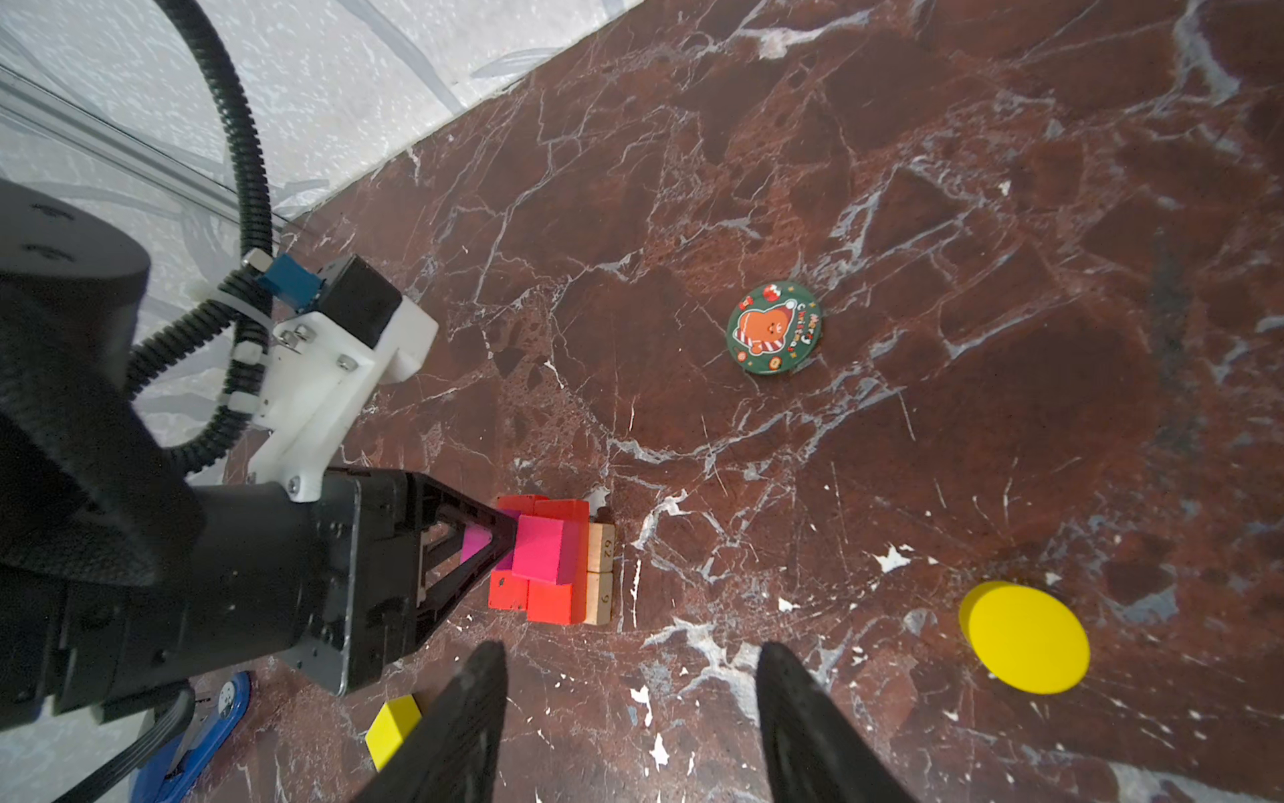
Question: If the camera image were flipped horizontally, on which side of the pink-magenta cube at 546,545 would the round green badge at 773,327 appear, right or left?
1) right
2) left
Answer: 2) left

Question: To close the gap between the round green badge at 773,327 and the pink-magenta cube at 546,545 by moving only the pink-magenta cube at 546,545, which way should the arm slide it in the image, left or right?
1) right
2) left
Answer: 1) right

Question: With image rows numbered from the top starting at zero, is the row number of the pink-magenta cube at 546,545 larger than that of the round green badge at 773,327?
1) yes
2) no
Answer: 1) yes

